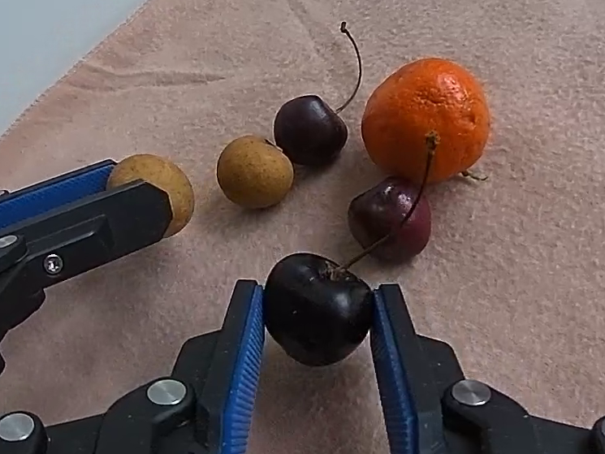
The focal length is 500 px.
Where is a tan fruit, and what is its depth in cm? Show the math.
Location: (256, 176)
Endpoints: (221, 152), (286, 195)
Span in pixels = √((286 - 221)² + (195 - 152)²) = 78 px
True span ≈ 2.6 cm
Distance = focal length × true span / span in pixels = 500 × 2.6 / 78 = 16.7 cm
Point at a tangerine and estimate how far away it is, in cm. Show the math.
Location: (436, 96)
Endpoints: (362, 136), (487, 105)
Span in pixels = √((487 - 362)² + (136 - 105)²) = 129 px
True span ≈ 3.9 cm
Distance = focal length × true span / span in pixels = 500 × 3.9 / 129 = 15.1 cm
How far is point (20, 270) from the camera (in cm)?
10.1
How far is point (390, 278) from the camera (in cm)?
14.5
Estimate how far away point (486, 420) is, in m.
0.070
